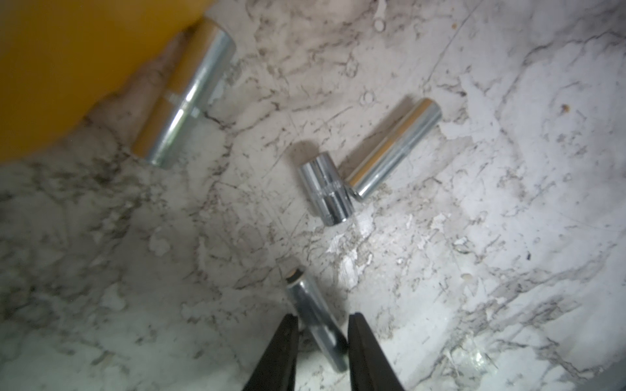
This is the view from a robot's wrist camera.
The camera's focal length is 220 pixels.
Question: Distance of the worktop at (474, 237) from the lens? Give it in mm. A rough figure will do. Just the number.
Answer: 107

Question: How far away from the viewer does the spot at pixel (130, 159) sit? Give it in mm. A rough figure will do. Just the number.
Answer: 72

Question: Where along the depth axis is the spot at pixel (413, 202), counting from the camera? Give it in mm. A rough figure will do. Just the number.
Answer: 97

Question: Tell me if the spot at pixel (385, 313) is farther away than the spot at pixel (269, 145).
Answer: yes

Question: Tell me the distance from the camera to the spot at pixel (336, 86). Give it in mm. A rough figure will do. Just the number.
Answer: 83

